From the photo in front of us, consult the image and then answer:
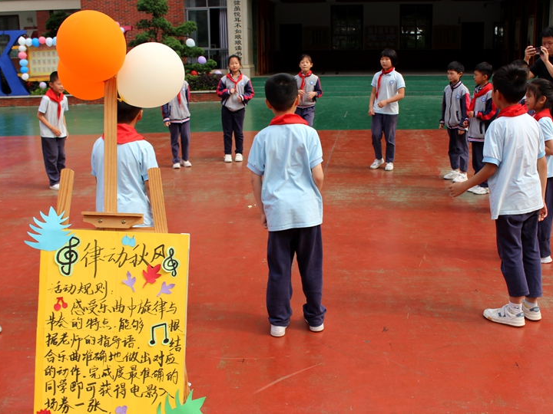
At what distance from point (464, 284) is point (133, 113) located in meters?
2.57

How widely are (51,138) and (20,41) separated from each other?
13.7m

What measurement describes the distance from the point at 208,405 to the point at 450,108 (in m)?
5.45

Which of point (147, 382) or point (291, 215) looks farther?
point (291, 215)

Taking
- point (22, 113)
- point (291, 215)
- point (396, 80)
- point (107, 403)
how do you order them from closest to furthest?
point (107, 403), point (291, 215), point (396, 80), point (22, 113)

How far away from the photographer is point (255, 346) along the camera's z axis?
3346 mm

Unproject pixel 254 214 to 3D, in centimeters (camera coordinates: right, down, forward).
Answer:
(-23, 8, 603)

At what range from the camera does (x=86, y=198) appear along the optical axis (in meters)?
6.89

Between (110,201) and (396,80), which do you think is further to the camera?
(396,80)

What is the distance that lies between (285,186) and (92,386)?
1440mm

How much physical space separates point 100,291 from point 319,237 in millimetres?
1339

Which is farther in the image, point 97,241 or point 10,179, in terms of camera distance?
point 10,179

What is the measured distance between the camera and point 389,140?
779 centimetres

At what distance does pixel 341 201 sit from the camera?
644 cm

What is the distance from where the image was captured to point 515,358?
3.12m

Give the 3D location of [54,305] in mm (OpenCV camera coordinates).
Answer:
(-949, 421, 2481)

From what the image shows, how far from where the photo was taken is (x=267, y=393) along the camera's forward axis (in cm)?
285

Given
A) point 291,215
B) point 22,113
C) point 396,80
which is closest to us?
point 291,215

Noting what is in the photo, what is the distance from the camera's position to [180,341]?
8.00 ft

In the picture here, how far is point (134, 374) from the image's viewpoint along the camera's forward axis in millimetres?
2419

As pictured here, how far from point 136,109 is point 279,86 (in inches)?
32.2

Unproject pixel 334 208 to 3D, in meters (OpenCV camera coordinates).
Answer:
(0.62, 0.02, 6.14)

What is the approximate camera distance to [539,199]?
3.44m
